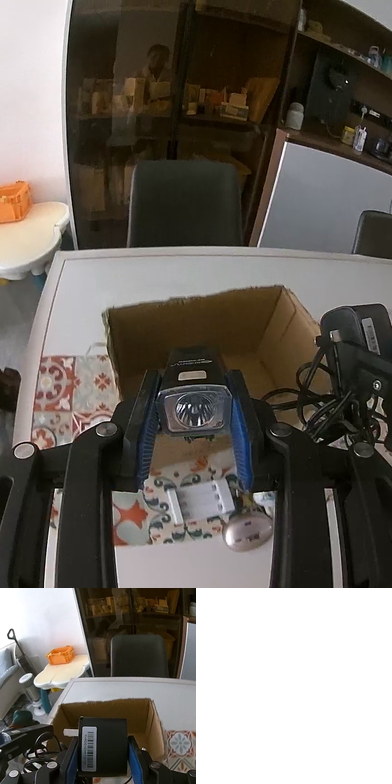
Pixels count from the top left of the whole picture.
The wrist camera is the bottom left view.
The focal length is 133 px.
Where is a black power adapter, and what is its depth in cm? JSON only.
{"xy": [104, 747], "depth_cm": 10.3}
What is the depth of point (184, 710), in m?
0.446
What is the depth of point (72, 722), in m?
0.381
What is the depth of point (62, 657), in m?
1.396
